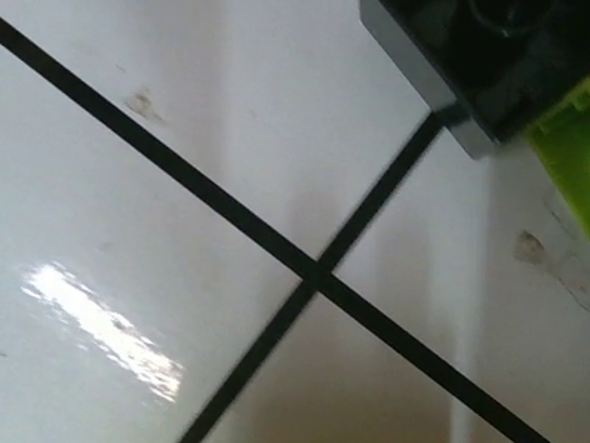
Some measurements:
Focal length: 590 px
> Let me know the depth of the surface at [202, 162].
11 cm
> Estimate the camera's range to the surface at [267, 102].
11 cm
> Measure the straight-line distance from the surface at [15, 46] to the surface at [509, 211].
10 cm
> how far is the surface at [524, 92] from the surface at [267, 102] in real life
5 cm
